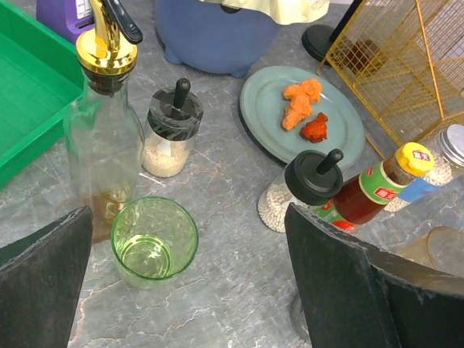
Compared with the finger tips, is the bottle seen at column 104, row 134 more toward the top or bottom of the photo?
top
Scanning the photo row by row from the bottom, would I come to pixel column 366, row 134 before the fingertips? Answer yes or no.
no
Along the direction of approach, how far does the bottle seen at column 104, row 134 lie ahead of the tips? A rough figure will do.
95 mm
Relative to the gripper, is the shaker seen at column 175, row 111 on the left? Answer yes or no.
yes
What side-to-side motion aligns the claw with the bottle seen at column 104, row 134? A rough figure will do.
left by 60 mm
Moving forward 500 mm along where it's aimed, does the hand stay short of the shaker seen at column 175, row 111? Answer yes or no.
no
